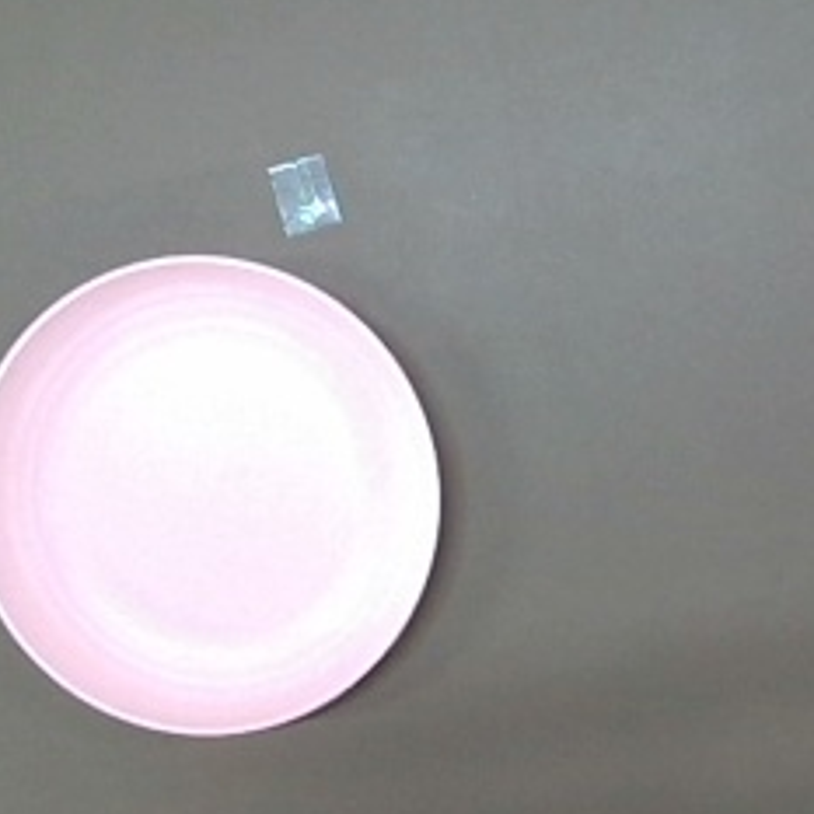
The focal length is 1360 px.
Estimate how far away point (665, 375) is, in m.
0.57
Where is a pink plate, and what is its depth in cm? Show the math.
Location: (204, 480)
Edge pixels: (33, 326), (371, 665)
Span in pixels = sqrt((371 - 33)^2 + (665 - 326)^2) = 479 px
True span ≈ 19.5 cm
Distance = focal length * true span / span in pixels = 1360 * 19.5 / 479 = 55.4 cm
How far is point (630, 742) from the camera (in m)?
0.58
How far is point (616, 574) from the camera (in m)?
0.57
